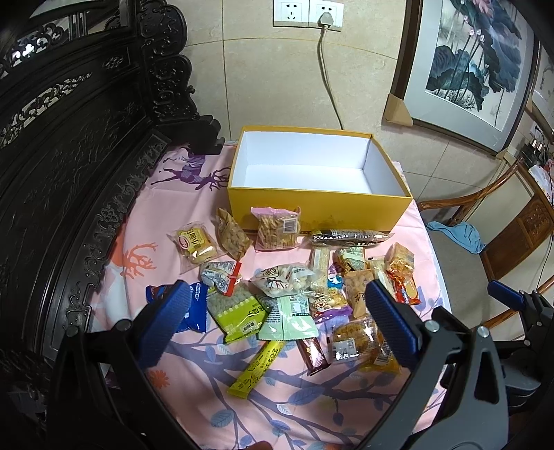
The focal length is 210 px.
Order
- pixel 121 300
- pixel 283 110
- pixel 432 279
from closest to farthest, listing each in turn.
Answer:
pixel 121 300
pixel 432 279
pixel 283 110

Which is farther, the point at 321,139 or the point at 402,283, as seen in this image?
the point at 321,139

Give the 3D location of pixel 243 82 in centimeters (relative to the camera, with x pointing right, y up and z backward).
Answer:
(-8.9, 38.0, -49.2)

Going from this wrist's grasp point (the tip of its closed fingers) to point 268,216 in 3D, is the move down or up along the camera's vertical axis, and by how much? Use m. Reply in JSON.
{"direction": "up", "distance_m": 0.042}

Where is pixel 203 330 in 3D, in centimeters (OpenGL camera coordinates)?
(-11.0, -16.5, -27.5)

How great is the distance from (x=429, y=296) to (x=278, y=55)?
661mm

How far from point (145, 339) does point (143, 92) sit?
59.0cm

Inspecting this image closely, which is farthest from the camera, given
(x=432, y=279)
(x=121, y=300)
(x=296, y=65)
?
(x=296, y=65)

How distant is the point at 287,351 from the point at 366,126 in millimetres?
638

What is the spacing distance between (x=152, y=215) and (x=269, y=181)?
294mm

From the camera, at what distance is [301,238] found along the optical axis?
0.412m

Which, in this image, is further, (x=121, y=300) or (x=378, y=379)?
(x=121, y=300)

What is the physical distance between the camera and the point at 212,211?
0.447 meters

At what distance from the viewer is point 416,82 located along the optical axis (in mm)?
406

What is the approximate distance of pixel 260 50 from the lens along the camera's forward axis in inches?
16.48

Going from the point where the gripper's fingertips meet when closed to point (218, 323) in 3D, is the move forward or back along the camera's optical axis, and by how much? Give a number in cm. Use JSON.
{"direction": "forward", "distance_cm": 16.0}

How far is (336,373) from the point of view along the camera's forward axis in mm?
255

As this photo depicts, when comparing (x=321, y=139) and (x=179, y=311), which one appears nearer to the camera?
(x=179, y=311)

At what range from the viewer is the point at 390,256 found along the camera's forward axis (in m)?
0.354

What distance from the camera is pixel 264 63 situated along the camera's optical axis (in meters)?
0.448

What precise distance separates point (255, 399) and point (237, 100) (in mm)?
685

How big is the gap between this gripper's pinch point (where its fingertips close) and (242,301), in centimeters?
21.1

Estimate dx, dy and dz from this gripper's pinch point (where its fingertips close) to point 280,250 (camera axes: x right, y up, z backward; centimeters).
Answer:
(0.9, -2.0, -26.6)

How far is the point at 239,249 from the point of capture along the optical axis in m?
0.357

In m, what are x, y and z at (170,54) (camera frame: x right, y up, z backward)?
(-0.255, 0.399, -0.344)

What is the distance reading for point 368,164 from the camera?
19.85 inches

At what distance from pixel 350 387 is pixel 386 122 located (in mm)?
693
